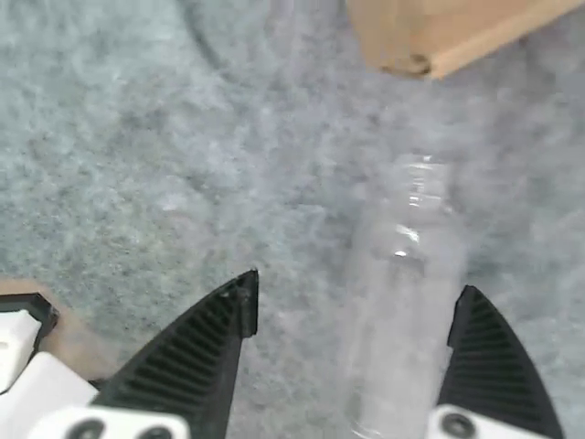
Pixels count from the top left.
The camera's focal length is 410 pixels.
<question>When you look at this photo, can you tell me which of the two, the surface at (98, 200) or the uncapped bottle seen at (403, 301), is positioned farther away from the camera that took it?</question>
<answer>uncapped bottle seen at (403, 301)</answer>
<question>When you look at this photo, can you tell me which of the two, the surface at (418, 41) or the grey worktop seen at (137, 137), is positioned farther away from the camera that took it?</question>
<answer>grey worktop seen at (137, 137)</answer>
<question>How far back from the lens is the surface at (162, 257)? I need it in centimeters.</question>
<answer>17.1</answer>
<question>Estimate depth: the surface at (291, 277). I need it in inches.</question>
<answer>7.0</answer>
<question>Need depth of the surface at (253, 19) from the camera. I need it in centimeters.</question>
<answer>14.3</answer>
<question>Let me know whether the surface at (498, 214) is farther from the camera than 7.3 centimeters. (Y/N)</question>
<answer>Y.</answer>
